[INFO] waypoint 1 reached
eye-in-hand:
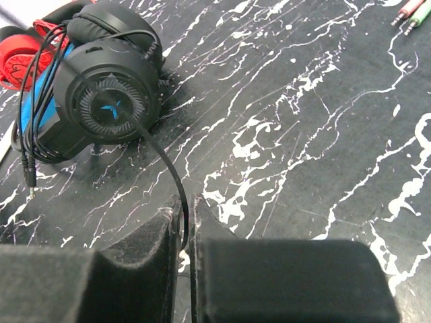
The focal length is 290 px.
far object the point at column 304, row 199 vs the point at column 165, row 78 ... The point at column 165, row 78.
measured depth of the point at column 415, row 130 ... 8.1 inches.
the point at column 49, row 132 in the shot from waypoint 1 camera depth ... 10.6 inches.
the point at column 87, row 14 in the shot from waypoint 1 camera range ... 10.9 inches.
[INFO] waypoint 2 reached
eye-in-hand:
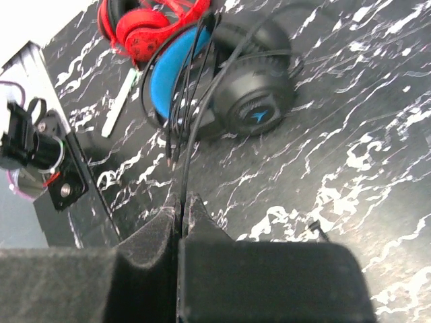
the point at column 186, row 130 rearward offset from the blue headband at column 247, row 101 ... 2.0 inches.
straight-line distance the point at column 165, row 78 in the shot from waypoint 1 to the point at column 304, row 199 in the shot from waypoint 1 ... 8.6 inches.
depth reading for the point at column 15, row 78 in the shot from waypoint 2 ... 24.3 inches.
